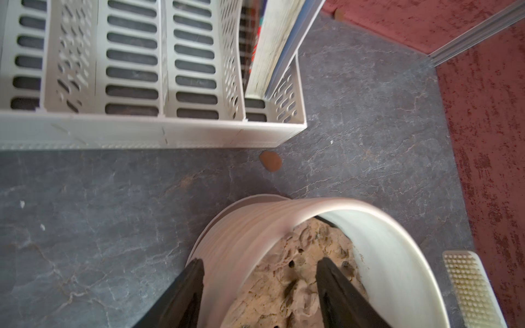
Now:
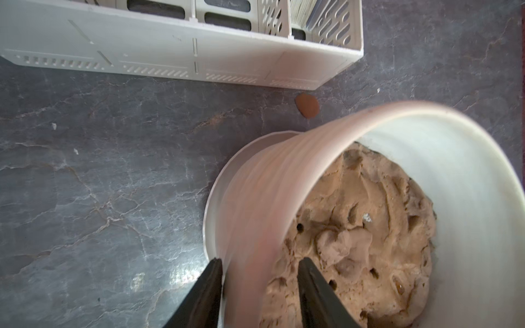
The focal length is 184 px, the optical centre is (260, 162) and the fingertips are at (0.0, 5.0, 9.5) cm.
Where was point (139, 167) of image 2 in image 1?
[108, 235]
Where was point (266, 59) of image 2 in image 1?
[227, 134]
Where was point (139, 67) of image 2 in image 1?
[113, 143]
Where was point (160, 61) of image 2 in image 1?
[133, 139]
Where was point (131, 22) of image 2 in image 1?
[107, 121]
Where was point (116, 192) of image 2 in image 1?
[82, 264]
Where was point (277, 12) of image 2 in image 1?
[235, 98]
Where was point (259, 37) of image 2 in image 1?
[218, 123]
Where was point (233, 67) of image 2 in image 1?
[200, 139]
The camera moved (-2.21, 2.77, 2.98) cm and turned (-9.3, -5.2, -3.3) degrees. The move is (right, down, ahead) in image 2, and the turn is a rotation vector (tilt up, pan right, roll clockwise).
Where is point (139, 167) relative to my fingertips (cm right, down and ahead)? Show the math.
In image 1: (108, 235)
Lens distortion: small, but non-square pixels can throw off triangulation
Depth ≈ 20.2 cm
Right of the camera = (x - centre x) · depth / focal length = (139 - 260) · 20.2 / 184 = -13.3 cm
Down from the camera = (y - centre y) · depth / focal length = (167 - 162) · 20.2 / 184 = 0.5 cm
Offset = (right, down, depth) - fingertips = (-13.3, 0.5, 20.2) - (0.0, 5.0, 9.5) = (-13.3, -4.5, 10.7) cm
Between the fingers? no
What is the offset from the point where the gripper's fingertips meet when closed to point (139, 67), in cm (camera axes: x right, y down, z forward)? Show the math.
In image 1: (113, 143)
Lens distortion: small, but non-square pixels can throw off triangulation
Depth ≈ 18.7 cm
Right of the camera ≈ -12.3 cm
Down from the camera ≈ -9.1 cm
Offset = (right, down, depth) - fingertips = (-12.3, -9.1, 18.7) - (0.0, 5.0, 9.5) = (-12.3, -14.1, 9.2) cm
Between the fingers? no
